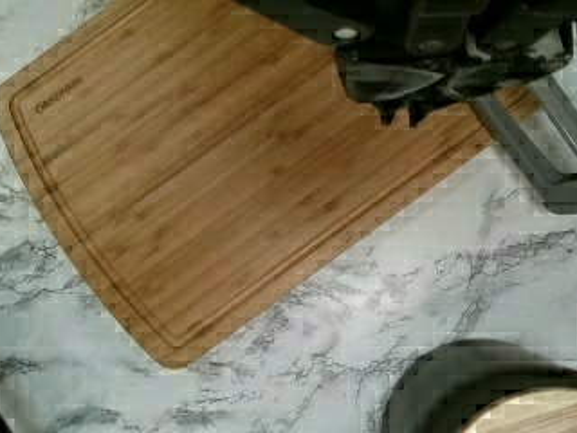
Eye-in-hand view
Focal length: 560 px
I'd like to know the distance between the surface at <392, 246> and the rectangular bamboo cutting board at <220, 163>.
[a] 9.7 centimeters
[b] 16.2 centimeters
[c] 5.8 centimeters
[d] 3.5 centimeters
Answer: b
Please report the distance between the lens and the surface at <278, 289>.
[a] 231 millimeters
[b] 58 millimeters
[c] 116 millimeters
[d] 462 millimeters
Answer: d
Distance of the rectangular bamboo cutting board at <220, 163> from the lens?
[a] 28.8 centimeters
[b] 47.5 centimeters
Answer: b
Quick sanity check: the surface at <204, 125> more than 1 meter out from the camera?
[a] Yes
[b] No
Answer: b
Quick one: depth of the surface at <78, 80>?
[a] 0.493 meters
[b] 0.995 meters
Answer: a
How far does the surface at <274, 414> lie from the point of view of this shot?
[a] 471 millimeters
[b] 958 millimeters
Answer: a
